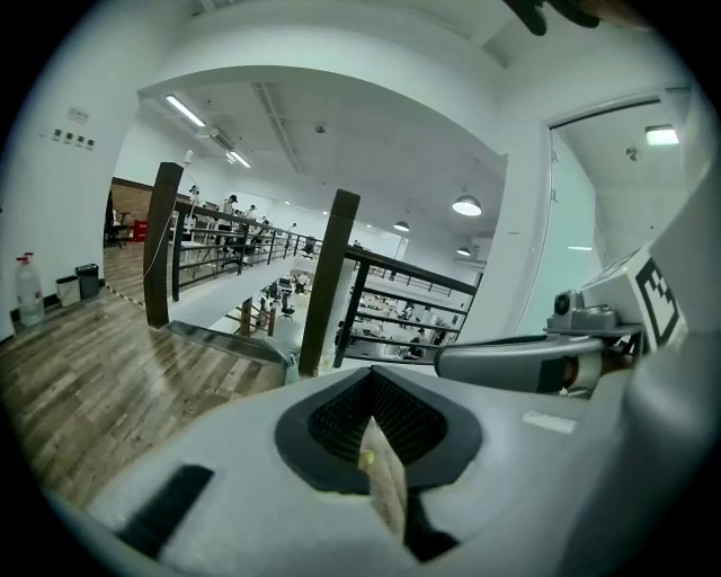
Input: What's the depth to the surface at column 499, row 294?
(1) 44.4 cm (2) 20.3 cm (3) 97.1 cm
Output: 3
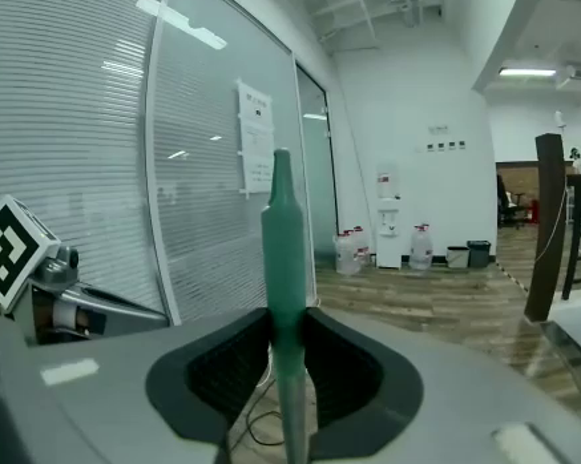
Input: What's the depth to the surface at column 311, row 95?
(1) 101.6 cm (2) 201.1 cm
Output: 2
